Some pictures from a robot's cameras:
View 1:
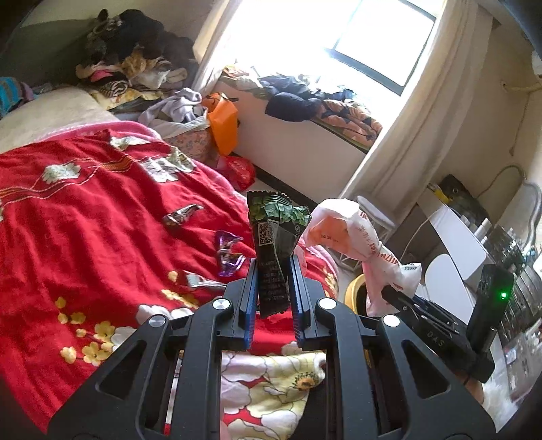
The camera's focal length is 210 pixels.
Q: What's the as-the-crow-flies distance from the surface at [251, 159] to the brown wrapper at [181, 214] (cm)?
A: 147.2
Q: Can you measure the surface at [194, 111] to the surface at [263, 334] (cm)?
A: 146.1
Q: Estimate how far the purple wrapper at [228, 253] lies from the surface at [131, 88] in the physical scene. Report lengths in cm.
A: 156.1
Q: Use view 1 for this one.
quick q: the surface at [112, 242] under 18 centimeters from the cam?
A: no
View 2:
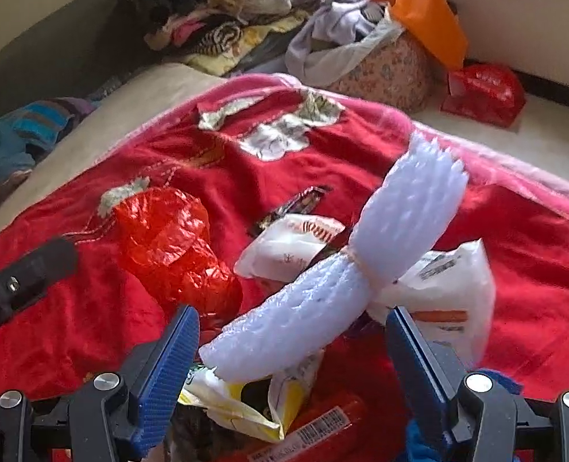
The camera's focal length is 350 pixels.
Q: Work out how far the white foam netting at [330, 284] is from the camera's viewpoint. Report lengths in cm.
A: 14.8
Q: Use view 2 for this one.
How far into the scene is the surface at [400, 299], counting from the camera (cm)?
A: 16.9
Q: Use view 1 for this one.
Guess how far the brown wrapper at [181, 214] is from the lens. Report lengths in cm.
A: 31.2
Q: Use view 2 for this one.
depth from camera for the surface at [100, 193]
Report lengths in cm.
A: 53.6
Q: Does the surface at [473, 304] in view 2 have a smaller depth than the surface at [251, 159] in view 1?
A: yes
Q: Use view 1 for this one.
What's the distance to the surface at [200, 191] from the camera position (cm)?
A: 41.3
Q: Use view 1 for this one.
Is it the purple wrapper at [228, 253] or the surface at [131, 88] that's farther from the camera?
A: surface at [131, 88]
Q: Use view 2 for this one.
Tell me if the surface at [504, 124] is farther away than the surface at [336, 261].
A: yes
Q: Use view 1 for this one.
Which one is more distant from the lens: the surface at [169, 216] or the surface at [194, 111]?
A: surface at [194, 111]
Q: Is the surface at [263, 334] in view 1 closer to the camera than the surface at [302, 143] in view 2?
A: yes
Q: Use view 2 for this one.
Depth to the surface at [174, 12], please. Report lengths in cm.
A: 129.4
